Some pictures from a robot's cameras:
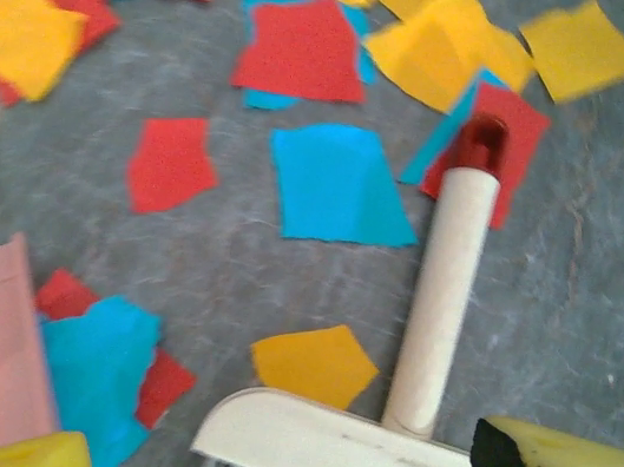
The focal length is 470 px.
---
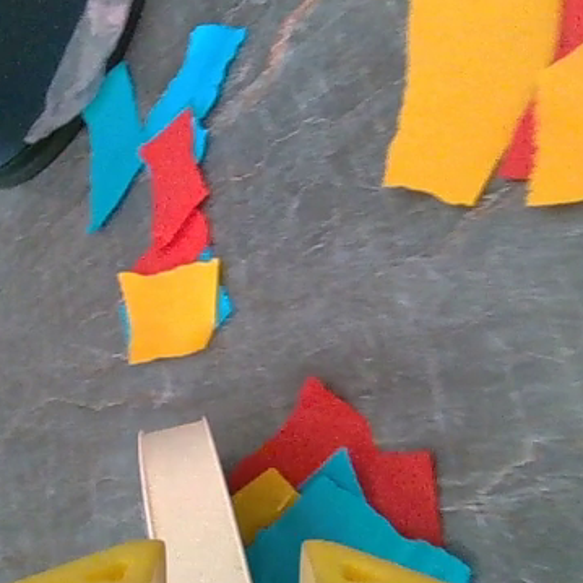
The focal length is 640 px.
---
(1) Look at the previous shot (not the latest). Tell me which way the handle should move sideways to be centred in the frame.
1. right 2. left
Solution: 2
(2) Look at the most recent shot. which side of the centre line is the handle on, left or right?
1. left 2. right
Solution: 1
